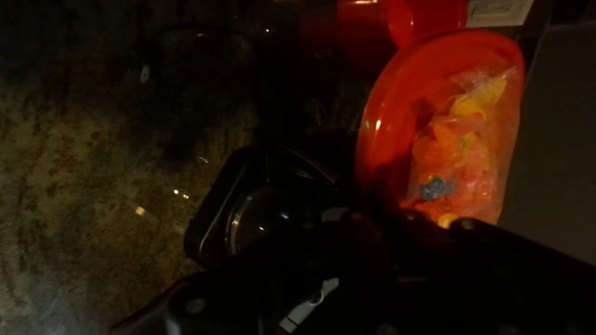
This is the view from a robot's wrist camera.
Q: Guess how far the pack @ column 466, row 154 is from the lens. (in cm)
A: 19.7
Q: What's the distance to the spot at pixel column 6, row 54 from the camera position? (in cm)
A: 32.7
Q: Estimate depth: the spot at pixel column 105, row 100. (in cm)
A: 39.7
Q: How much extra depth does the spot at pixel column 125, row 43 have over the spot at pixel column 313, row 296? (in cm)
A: 27.5
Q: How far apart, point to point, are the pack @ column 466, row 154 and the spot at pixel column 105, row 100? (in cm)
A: 38.6
